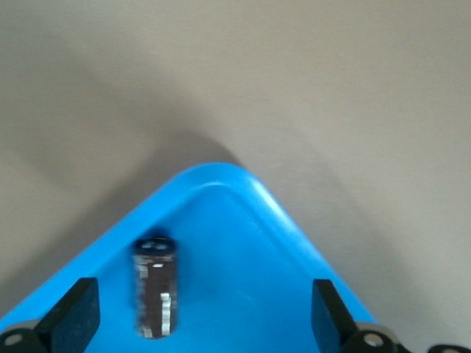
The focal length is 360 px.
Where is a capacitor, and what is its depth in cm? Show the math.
Location: (155, 286)
Opposite edges: (155, 236), (155, 338)
Size in pixels = 338 - 236 = 102 px
Actual size ≈ 6.6 cm
Distance = focal length · actual size / size in pixels = 360 · 6.6 / 102 = 23.3 cm
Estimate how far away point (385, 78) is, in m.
0.243
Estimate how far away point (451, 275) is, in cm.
28.7
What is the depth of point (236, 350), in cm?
27.8
